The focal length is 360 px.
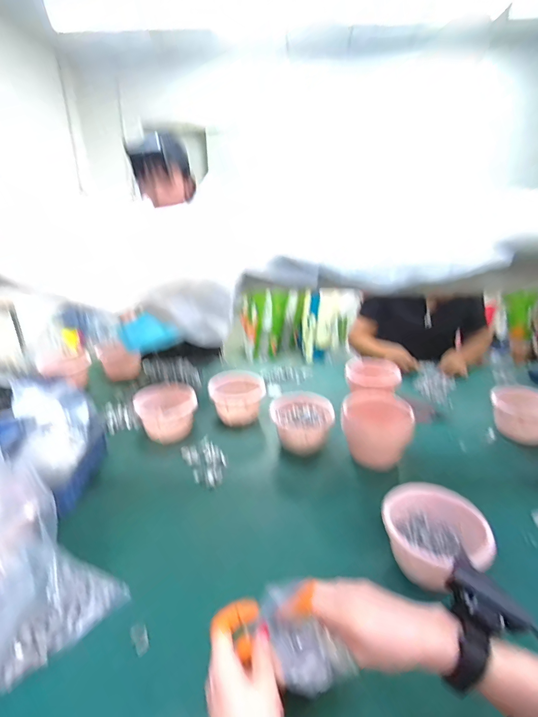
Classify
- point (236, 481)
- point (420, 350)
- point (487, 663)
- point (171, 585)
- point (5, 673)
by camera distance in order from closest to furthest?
point (487, 663), point (5, 673), point (171, 585), point (236, 481), point (420, 350)

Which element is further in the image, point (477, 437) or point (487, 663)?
point (477, 437)

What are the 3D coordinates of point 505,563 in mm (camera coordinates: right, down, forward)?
(410, 356, 629)

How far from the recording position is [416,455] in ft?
2.630

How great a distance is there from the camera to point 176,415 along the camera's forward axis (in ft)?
2.976

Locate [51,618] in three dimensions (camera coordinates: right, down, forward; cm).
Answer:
(-28.9, 34.5, 48.2)

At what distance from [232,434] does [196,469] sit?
0.693 ft

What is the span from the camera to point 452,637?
332 millimetres

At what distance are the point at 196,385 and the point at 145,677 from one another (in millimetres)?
819

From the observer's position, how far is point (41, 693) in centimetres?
43.0

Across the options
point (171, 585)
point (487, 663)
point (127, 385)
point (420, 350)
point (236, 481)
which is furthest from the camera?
point (420, 350)

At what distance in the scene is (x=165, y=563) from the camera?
22.59 inches

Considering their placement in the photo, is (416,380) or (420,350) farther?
(420,350)

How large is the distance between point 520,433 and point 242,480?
70.7cm

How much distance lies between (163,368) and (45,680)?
876mm

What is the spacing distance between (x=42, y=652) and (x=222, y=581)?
0.788 ft

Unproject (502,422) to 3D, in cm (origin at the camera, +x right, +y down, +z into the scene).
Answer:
(60.3, 16.5, 93.7)

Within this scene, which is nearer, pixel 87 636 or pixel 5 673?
pixel 5 673

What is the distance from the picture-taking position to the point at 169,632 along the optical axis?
20.42 inches

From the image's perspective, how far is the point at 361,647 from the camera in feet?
1.138

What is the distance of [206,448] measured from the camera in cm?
85.8

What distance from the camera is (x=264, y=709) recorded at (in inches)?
11.38

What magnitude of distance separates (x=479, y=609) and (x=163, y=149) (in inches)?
45.39
